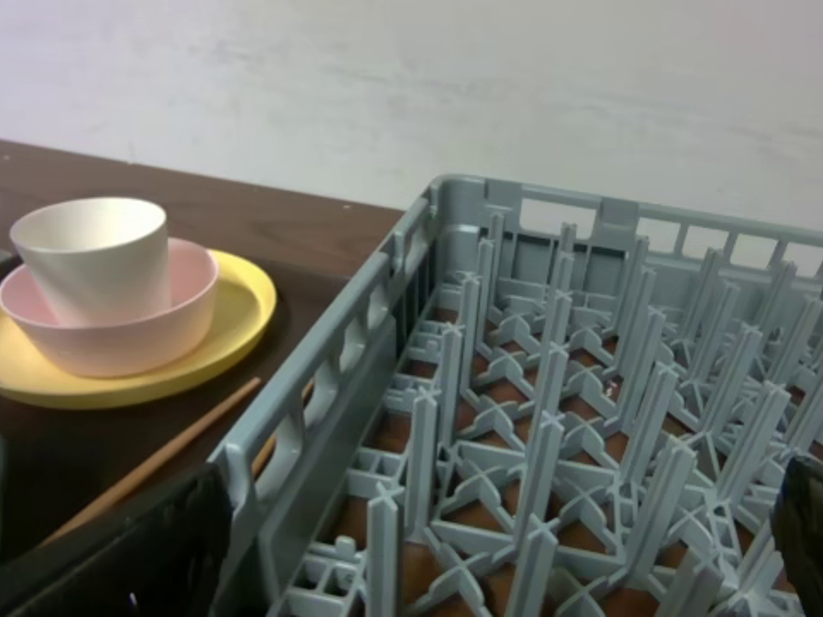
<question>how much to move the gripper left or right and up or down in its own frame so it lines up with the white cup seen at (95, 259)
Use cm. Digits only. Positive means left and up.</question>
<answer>[21.5, -2.9]</answer>
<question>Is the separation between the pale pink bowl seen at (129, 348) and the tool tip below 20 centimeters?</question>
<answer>No.</answer>
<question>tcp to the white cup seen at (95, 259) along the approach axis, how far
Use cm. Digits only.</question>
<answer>20.7</answer>
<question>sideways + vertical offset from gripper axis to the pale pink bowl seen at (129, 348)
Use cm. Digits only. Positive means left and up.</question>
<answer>[21.5, -8.7]</answer>
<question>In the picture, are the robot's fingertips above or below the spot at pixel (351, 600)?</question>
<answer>Above.</answer>
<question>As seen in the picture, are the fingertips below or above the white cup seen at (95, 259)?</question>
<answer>Below.</answer>
